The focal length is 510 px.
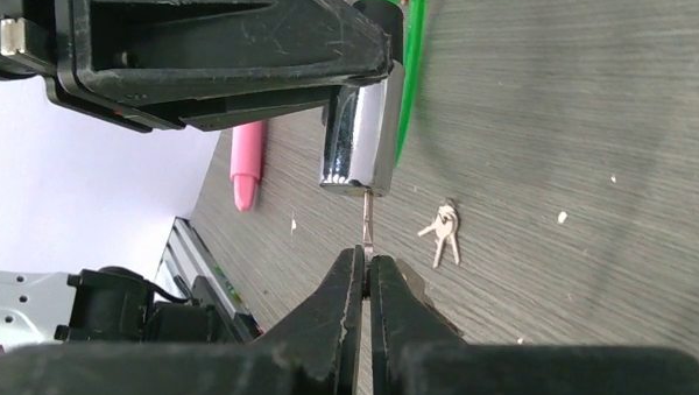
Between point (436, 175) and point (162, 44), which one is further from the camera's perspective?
point (436, 175)

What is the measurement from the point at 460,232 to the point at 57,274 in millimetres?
367

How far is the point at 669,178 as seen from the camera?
0.644 ft

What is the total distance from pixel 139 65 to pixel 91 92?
0.048 ft

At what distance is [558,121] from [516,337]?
0.109 m

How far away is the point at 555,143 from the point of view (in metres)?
0.248

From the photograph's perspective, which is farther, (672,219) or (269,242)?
(269,242)

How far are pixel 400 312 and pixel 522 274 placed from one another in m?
0.168

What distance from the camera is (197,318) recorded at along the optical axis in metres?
0.521

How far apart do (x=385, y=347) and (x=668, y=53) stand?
20.6 cm

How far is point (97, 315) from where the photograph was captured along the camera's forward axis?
0.459 meters

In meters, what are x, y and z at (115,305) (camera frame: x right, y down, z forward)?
(-0.213, 0.099, 0.469)

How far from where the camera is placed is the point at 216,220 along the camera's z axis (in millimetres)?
657

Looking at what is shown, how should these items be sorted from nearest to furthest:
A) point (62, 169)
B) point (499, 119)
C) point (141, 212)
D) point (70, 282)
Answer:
point (499, 119), point (70, 282), point (62, 169), point (141, 212)

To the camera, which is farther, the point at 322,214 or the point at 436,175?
the point at 322,214

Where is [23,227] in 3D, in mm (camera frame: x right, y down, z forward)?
(-454, 43, 724)

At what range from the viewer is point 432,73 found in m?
0.348

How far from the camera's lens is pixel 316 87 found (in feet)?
0.542

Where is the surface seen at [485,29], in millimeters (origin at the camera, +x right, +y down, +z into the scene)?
(86, -106, 315)

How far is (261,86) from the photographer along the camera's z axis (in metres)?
0.146

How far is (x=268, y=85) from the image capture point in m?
0.146

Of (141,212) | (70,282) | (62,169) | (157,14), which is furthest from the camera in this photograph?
(141,212)

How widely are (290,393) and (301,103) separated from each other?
139mm
